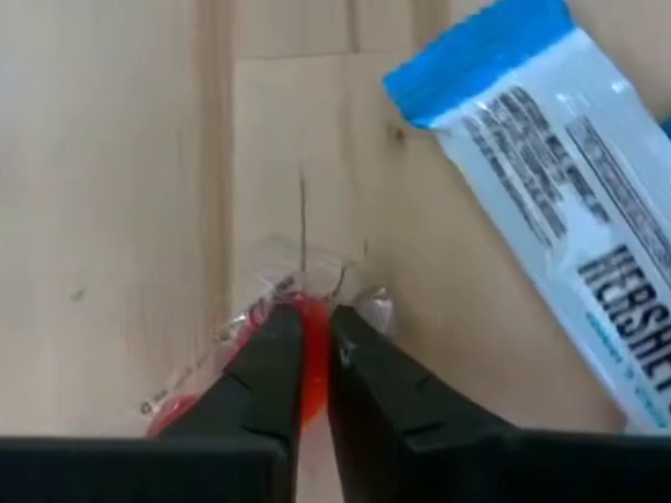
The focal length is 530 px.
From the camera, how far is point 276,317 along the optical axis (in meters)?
0.096

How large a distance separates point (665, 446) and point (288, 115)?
7.2 cm

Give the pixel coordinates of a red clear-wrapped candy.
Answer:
(307, 373)

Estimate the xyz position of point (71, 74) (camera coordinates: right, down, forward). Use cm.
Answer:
(-4.9, -3.3, 9.3)

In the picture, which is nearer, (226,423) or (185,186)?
(226,423)

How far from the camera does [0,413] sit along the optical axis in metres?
0.103

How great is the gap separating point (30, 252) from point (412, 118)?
76 mm

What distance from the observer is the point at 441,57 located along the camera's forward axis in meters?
0.085

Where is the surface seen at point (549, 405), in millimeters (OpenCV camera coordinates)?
(37, 27, 98)

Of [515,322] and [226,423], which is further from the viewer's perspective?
[515,322]

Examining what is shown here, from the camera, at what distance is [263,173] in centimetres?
9.4

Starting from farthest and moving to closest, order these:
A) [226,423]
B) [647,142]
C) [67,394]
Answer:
[67,394] → [647,142] → [226,423]

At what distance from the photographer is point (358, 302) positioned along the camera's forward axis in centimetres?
9.6

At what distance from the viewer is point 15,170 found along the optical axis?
0.096 meters

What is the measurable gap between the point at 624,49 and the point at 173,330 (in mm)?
89

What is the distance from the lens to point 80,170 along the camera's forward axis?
9.5 centimetres

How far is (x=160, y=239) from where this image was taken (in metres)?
0.096

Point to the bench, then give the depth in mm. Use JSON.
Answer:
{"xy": [69, 190], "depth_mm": 96}

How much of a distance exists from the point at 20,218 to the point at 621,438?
0.102 meters
